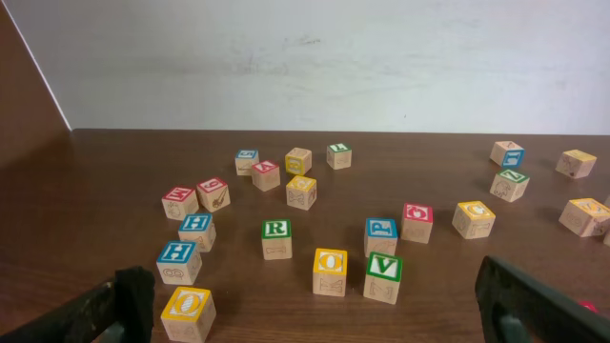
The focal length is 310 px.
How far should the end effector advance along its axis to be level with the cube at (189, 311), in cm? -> 9.9 centimetres
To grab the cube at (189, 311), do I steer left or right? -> left
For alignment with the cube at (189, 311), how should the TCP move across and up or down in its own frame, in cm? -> 9.1 centimetres to the left, then 13.4 centimetres down
